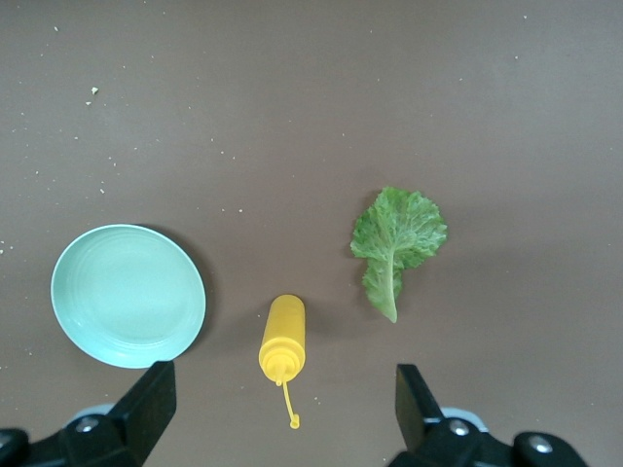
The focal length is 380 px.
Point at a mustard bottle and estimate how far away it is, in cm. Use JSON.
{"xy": [282, 350], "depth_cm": 36.9}
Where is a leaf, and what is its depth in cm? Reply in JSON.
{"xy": [399, 233], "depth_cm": 48.4}
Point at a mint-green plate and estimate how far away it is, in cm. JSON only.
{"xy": [128, 294], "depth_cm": 50.5}
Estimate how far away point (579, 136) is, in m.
0.48
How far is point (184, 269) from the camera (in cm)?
49.5
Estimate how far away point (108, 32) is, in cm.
44.3
